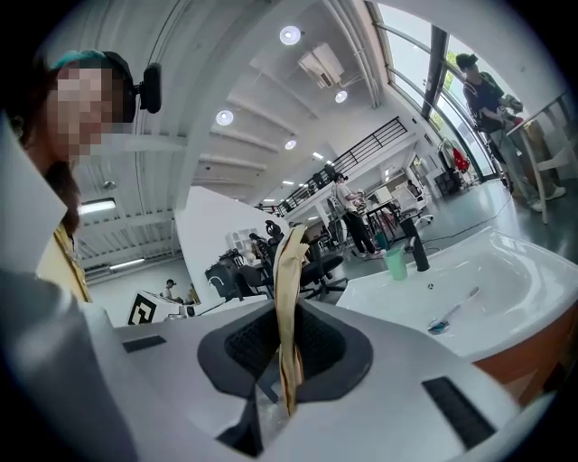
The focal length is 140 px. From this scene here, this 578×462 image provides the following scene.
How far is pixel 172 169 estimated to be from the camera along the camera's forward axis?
1626 mm

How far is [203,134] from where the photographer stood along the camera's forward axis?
125.6 centimetres

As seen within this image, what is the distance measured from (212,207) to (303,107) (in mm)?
5624

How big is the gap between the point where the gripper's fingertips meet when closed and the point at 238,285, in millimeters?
2382

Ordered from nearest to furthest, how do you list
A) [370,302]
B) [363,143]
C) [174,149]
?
[370,302] < [174,149] < [363,143]

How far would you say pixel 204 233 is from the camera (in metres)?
2.80

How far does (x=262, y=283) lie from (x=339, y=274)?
1.33m

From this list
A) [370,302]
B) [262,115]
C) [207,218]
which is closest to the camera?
[370,302]

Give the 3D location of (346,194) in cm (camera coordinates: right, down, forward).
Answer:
(98.5, -66.1, 227.0)

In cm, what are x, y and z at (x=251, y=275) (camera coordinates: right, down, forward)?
(-62.1, 69.9, 207.3)

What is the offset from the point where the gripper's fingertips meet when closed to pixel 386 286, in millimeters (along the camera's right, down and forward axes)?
(332, 134, 286)

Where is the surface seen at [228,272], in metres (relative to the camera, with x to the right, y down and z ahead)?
(-1.033, 0.677, 2.129)

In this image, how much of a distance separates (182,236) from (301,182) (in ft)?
25.16

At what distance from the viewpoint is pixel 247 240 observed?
404.4 centimetres

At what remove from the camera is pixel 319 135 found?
597.5cm

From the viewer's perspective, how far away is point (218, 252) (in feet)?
9.54

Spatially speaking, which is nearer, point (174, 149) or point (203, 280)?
point (174, 149)

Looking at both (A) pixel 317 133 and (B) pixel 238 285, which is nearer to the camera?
(B) pixel 238 285

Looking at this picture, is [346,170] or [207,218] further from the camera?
[346,170]

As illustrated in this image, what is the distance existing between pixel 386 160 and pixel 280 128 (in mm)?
4938

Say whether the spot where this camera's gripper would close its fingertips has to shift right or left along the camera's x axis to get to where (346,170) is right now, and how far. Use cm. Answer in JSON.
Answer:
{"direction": "right", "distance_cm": 250.5}

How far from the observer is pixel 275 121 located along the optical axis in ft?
15.62

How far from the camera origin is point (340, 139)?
215.04 inches

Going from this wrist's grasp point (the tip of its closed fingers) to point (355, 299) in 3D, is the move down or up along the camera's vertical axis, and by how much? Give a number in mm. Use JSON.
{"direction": "down", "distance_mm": 183}

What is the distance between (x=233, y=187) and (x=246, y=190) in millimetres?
1135

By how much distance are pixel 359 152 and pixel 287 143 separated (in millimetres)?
3146

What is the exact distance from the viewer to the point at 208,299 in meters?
2.11
